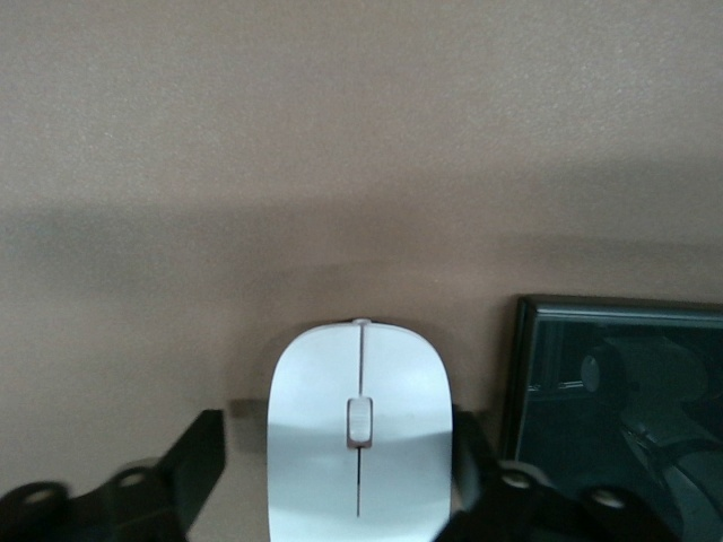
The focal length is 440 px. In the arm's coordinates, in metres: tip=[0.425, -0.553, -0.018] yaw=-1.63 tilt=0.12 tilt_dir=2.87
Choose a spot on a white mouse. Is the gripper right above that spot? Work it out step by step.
White mouse: at (359, 434)
Spot straight below the gripper: (337, 441)
Gap right in the picture ≈ 0.010 m
Gap up in the picture ≈ 0.024 m
Picture right, in the arm's axes = (cos(yaw), sin(yaw)) = (cos(-1.63), sin(-1.63)) = (-0.059, -0.998)
Picture up, in the arm's axes = (-sin(yaw), cos(yaw)) = (0.998, -0.059)
Move = gap right × picture right + gap up × picture up = 0.010 × (-0.059, -0.998) + 0.024 × (0.998, -0.059) = (0.023, -0.011) m
Goal = tip + move = (0.425, -0.553) + (0.023, -0.011) = (0.448, -0.564) m
Length of the move = √(0.023² + (-0.011)²) = 0.025 m
Lined up (within 0.02 m)? 0.025 ≥ 0.02, so no
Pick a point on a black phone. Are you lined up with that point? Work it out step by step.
Black phone: at (616, 419)
Spot straight below the gripper: (337, 441)
Gap right in the picture ≈ 0.087 m
Gap up in the picture ≈ 0.024 m
Picture right, in the arm's axes = (cos(yaw), sin(yaw)) = (cos(-1.63), sin(-1.63)) = (-0.059, -0.998)
Picture up, in the arm's axes = (-sin(yaw), cos(yaw)) = (0.998, -0.059)
Move = gap right × picture right + gap up × picture up = 0.087 × (-0.059, -0.998) + 0.024 × (0.998, -0.059) = (0.019, -0.088) m
Goal = tip + move = (0.425, -0.553) + (0.019, -0.088) = (0.444, -0.641) m
Length of the move = √(0.019² + (-0.088)²) = 0.090 m
Lined up (within 0.02 m)? 0.090 ≥ 0.02, so no
